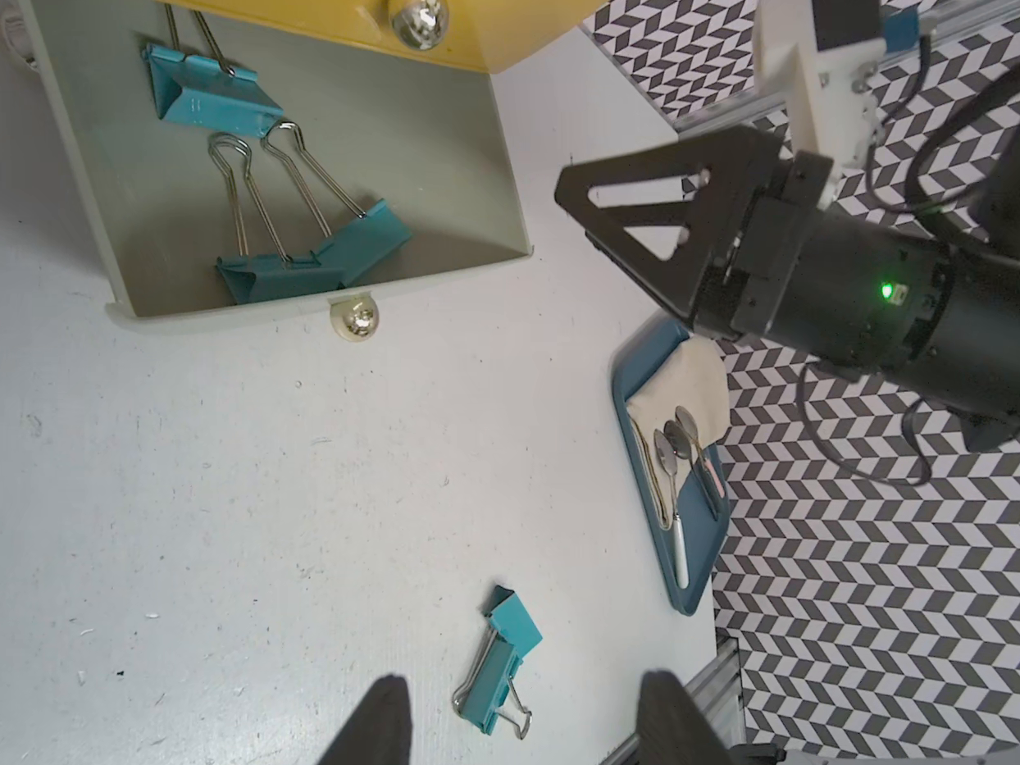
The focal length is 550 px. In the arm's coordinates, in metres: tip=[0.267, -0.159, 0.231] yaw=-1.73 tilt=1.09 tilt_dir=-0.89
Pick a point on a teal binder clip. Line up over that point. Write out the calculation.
Teal binder clip: at (514, 638)
Spot straight below the gripper: (81, 596)
Offset right in the image ≈ 0.271 m
Offset up in the image ≈ -0.049 m
Image right, in the arm's axes = (cos(yaw), sin(yaw)) = (cos(-1.73), sin(-1.73)) = (-0.159, -0.987)
Image up, in the arm's axes = (-sin(yaw), cos(yaw)) = (0.987, -0.159)
Move = offset right × image right + offset up × image up = 0.271 × (-0.159, -0.987) + (-0.049) × (0.987, -0.159) = (-0.091, -0.260) m
Target = tip + move = (0.267, -0.159) + (-0.091, -0.260) = (0.176, -0.419) m
Distance to move = √((-0.091)² + (-0.260)²) = 0.275 m
Already lined up (within 0.02 m)? 0.275 ≥ 0.02, so no
